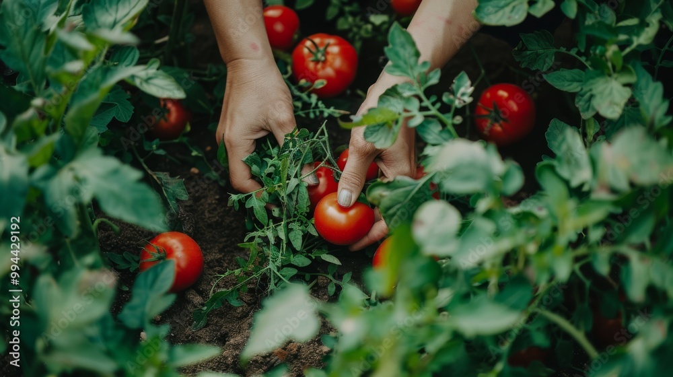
Between the ripe tomato at (325,63) and the green leaf at (282,321), what's closest to the camera?
=> the green leaf
For this image, determine the depth of point (293,146). In meters, please. Round it.
=> 0.64 m
Q: distance between the green leaf at (282,321) and point (293,146) (meters)? Round it.
=> 0.25 m
What is the range offset of point (223,29) behind point (28,41) (meters)? Round it.
=> 0.24 m
